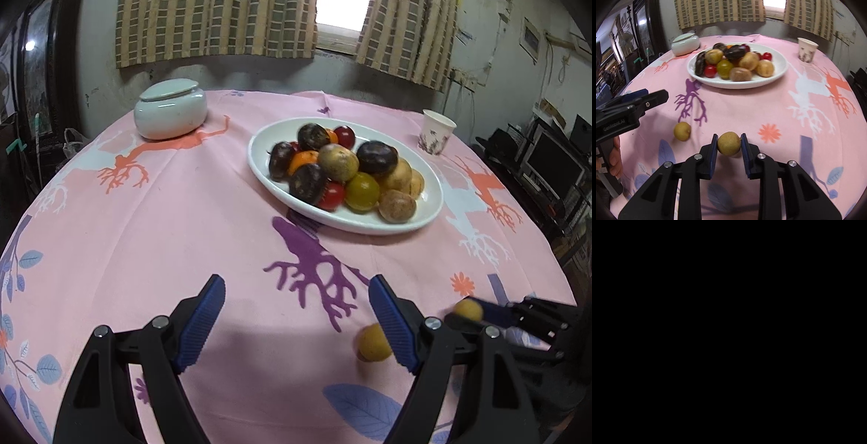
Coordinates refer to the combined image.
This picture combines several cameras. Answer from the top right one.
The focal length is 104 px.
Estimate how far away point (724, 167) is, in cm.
11.7
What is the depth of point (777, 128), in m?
0.142
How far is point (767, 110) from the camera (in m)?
0.164
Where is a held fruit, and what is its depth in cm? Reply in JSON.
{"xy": [729, 144], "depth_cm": 10.0}
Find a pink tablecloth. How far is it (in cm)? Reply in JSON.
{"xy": [765, 105], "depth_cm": 17.1}
